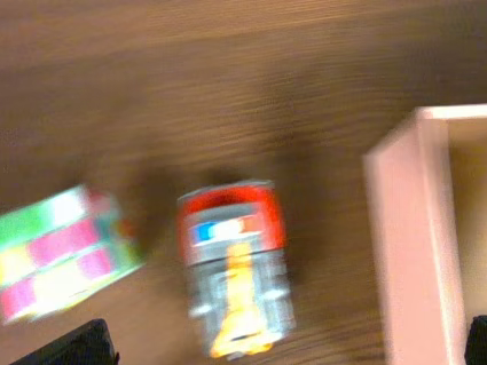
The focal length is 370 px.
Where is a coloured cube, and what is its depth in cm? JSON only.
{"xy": [53, 252], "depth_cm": 20.7}
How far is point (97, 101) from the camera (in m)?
0.278
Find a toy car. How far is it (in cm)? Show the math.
Pixel: (234, 269)
Endpoints: (224, 184), (250, 354)
Size in the image = √((250 − 224)² + (354 − 184)²) = 172 px
Actual size ≈ 9.8 cm
Distance from the camera = focal length × actual size ÷ size in the image = 370 × 9.8 ÷ 172 = 21.1 cm
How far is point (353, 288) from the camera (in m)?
0.275
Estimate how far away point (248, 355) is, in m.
0.263
